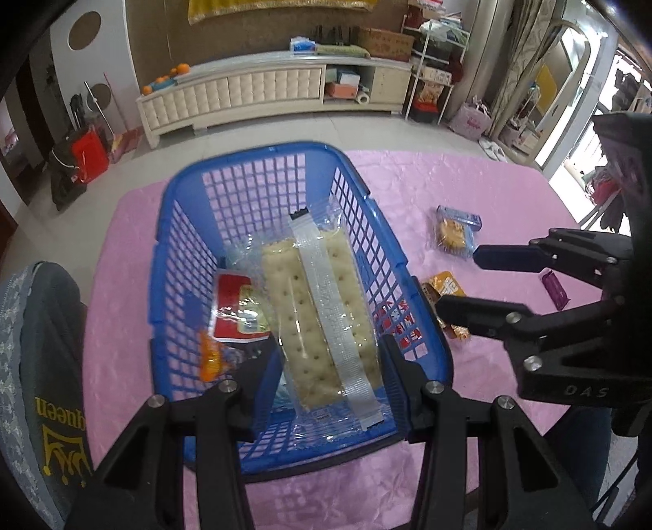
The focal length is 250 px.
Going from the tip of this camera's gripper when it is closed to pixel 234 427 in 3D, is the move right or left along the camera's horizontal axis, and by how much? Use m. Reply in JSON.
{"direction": "left", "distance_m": 0.029}

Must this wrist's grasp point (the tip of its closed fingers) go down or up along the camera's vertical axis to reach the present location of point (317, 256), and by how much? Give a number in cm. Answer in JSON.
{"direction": "up", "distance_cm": 4.3}

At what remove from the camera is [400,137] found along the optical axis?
51.05 inches

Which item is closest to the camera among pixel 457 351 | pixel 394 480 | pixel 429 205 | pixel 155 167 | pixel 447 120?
pixel 394 480

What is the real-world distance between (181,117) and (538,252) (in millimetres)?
1635

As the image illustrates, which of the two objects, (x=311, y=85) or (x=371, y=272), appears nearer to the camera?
(x=371, y=272)

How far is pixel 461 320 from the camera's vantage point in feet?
0.374

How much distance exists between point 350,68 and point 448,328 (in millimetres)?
1582

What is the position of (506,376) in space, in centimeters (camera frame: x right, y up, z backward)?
(22.4, -13.0, -23.8)

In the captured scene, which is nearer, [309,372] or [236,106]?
[309,372]

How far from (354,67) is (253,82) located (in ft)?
2.053

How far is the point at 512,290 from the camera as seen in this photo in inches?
12.19

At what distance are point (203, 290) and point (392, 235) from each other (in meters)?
0.175

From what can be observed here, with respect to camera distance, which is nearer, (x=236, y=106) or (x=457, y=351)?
(x=457, y=351)

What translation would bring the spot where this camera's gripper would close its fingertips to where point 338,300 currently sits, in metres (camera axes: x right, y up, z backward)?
(0.004, 0.023, 0.020)

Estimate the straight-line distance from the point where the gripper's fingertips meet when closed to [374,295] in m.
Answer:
0.080

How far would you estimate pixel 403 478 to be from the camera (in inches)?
7.14

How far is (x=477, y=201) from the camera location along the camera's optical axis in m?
0.401

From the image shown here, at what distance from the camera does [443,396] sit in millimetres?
69

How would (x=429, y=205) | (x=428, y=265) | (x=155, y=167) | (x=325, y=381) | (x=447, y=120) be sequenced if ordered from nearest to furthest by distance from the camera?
(x=325, y=381) < (x=428, y=265) < (x=429, y=205) < (x=155, y=167) < (x=447, y=120)

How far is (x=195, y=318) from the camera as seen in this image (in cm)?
18.3

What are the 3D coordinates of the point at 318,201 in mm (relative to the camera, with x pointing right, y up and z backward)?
(-12, 80, -266)

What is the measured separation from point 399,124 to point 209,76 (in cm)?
120.7

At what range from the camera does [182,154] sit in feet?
3.548

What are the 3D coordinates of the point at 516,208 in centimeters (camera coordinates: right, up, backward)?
(39.8, 14.0, -40.9)

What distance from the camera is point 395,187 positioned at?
0.390 meters

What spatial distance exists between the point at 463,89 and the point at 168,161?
1.956m
